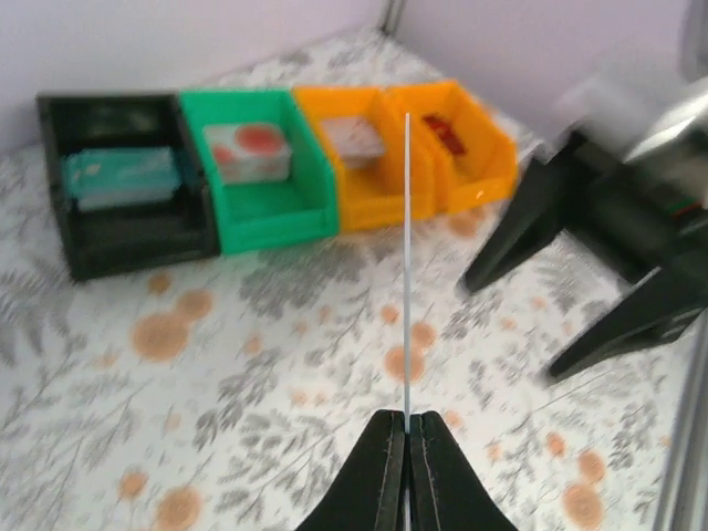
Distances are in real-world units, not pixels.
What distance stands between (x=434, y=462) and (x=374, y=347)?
399 mm

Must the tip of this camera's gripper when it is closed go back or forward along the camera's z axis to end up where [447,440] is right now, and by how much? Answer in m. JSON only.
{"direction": "back", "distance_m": 0.019}

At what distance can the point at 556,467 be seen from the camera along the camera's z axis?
0.43m

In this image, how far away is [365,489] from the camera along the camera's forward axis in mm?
62

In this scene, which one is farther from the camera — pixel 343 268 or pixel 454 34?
pixel 454 34

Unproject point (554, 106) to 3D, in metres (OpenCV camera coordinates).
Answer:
(0.348, -0.275, 0.797)

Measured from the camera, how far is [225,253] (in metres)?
0.46

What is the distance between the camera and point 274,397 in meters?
0.42

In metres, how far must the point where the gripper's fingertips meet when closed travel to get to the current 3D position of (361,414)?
0.34

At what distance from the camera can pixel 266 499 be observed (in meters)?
0.37

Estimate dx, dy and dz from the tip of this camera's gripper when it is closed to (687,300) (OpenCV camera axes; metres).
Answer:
(0.124, -0.020, 0.086)

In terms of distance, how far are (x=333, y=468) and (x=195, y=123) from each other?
13.75 inches

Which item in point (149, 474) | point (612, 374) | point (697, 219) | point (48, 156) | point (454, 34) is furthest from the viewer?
point (454, 34)

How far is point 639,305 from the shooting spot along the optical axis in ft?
0.62

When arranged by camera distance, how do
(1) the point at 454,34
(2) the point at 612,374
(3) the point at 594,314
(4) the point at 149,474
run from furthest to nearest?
(1) the point at 454,34 → (3) the point at 594,314 → (2) the point at 612,374 → (4) the point at 149,474

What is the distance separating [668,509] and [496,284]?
276mm

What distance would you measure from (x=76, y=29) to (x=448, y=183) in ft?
1.33

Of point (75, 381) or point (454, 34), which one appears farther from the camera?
point (454, 34)

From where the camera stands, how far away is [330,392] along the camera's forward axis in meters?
0.43

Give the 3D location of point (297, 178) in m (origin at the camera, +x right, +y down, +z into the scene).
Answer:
(-0.064, -0.100, 0.557)

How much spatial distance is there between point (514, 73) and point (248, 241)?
601mm

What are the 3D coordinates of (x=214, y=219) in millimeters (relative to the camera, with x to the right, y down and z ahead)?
(-126, -42, 448)

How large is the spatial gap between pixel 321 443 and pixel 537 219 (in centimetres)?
26.9

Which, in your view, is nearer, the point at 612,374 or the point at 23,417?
the point at 23,417

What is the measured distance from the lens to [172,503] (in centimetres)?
35.3

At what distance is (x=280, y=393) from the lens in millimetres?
419

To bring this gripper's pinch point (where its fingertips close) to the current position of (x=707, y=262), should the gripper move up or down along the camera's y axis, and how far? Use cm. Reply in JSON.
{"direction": "up", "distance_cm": 3.5}
